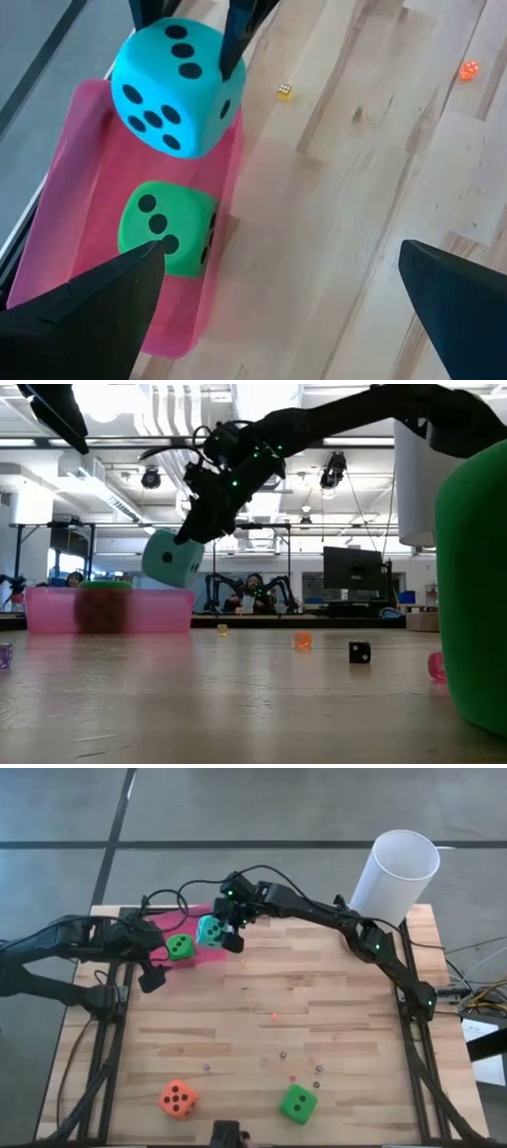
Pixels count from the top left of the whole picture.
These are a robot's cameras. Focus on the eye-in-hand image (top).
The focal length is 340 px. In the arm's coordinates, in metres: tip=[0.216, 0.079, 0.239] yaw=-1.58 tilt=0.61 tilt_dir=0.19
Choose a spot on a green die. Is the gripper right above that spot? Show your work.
Green die: at (168, 226)
Going straight down, the gripper lands at: (297, 272)
Offset right in the picture ≈ -0.109 m
Offset up in the picture ≈ 0.038 m
Picture right, in the arm's axes = (cos(yaw), sin(yaw)) = (cos(-1.58), sin(-1.58)) = (-0.009, -1.000)
Picture up, in the arm's axes = (-sin(yaw), cos(yaw)) = (1.000, -0.009)
Move = offset right · picture right + offset up · picture up = -0.109 · (-0.009, -1.000) + 0.038 · (1.000, -0.009) = (0.039, 0.109) m
New position = tip + move = (0.216, 0.079) + (0.039, 0.109) = (0.255, 0.188) m
Length of the move = √(0.039² + 0.109²) = 0.116 m
Lined up (within 0.02 m)? 0.116 ≥ 0.02, so no
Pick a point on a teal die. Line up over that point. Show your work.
Teal die: at (177, 87)
Going straight down, the gripper lands at: (297, 272)
Offset right in the picture ≈ -0.073 m
Offset up in the picture ≈ 0.117 m
Picture right, in the arm's axes = (cos(yaw), sin(yaw)) = (cos(-1.58), sin(-1.58)) = (-0.009, -1.000)
Picture up, in the arm's axes = (-sin(yaw), cos(yaw)) = (1.000, -0.009)
Move = offset right · picture right + offset up · picture up = -0.073 · (-0.009, -1.000) + 0.117 · (1.000, -0.009) = (0.118, 0.072) m
New position = tip + move = (0.216, 0.079) + (0.118, 0.072) = (0.334, 0.151) m
Length of the move = √(0.118² + 0.072²) = 0.138 m
Lined up already (within 0.02 m)? 0.138 ≥ 0.02, so no
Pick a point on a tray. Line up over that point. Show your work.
Tray: at (72, 201)
Going straight down, the gripper lands at: (297, 272)
Offset right in the picture ≈ -0.252 m
Offset up in the picture ≈ 0.079 m
Picture right, in the arm's axes = (cos(yaw), sin(yaw)) = (cos(-1.58), sin(-1.58)) = (-0.009, -1.000)
Picture up, in the arm's axes = (-sin(yaw), cos(yaw)) = (1.000, -0.009)
Move = offset right · picture right + offset up · picture up = -0.252 · (-0.009, -1.000) + 0.079 · (1.000, -0.009) = (0.081, 0.251) m
New position = tip + move = (0.216, 0.079) + (0.081, 0.251) = (0.297, 0.330) m
Length of the move = √(0.081² + 0.251²) = 0.264 m
Lined up already (within 0.02 m)? 0.264 ≥ 0.02, so no
